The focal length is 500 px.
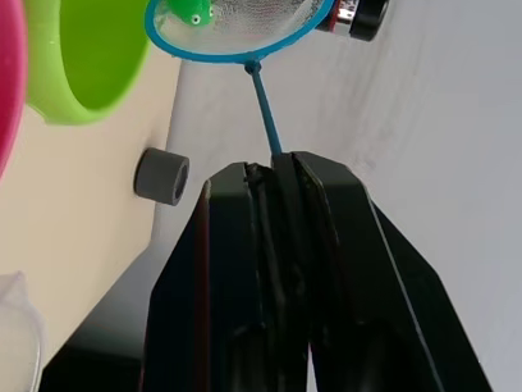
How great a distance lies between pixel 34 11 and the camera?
0.163 metres

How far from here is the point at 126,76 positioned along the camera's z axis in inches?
9.04

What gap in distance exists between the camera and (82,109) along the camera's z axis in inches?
8.10

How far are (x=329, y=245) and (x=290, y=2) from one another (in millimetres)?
153

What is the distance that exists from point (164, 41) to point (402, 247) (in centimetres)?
17.0

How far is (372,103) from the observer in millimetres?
694

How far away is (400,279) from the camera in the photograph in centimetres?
6.4

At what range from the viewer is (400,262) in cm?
6.6

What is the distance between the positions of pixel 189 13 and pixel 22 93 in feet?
0.280

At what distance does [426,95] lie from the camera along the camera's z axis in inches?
26.79

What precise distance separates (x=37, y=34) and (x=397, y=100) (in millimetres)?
587

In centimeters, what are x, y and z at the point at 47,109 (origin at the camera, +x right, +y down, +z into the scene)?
(-8.4, -3.4, 19.2)

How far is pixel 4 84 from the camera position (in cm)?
14.5

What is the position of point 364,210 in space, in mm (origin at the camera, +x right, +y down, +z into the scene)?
(14, 2, 70)

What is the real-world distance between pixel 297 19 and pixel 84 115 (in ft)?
0.317

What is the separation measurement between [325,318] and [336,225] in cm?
1.2

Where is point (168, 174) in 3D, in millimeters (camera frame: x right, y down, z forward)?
(-116, -27, 622)

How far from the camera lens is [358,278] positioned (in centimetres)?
6.3
